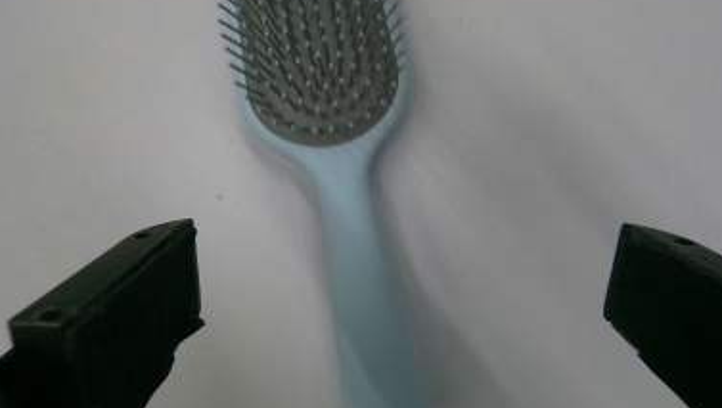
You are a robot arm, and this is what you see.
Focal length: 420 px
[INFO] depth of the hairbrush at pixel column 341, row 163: 0.17m
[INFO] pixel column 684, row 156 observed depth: 0.18m
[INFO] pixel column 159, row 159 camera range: 0.18m
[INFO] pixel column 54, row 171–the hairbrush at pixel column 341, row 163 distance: 0.13m
